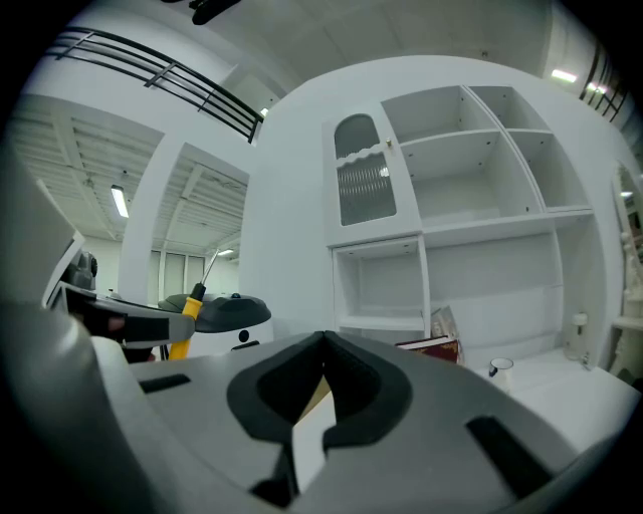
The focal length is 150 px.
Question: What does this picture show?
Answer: A wide-angle view past a gripper's dark fingertips shows a white shelving unit with a few items on it, a yellow-handled tool to the left, and a black railing above.

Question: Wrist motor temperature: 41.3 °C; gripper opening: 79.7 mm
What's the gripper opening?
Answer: The gripper opening reads 79.7 mm.

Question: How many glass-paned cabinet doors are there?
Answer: Just one

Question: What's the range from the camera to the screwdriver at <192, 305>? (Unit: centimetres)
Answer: 13.7 cm

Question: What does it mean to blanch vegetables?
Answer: Boil briefly, then chill in ice water

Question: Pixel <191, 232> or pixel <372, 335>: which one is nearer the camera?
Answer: pixel <372, 335>

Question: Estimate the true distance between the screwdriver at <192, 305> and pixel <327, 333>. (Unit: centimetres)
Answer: 15.7 cm

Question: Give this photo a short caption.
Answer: Gripper facing a white shelving unit

